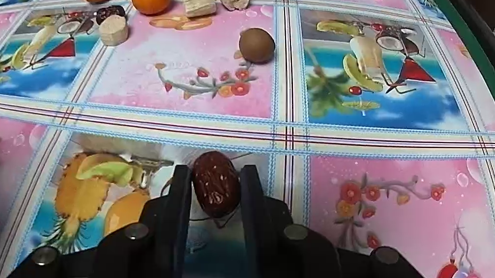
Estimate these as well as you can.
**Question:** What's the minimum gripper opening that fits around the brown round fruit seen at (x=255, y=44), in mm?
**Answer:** 24 mm

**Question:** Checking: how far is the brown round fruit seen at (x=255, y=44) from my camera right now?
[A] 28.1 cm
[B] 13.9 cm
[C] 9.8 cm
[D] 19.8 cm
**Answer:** [D]

